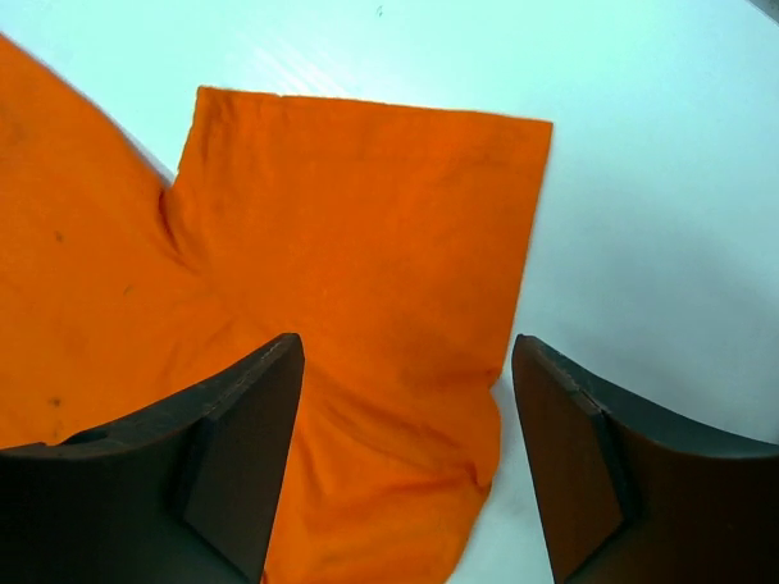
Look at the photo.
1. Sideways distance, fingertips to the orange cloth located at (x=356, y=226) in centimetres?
left: 2.3
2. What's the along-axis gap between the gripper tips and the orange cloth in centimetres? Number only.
8.9
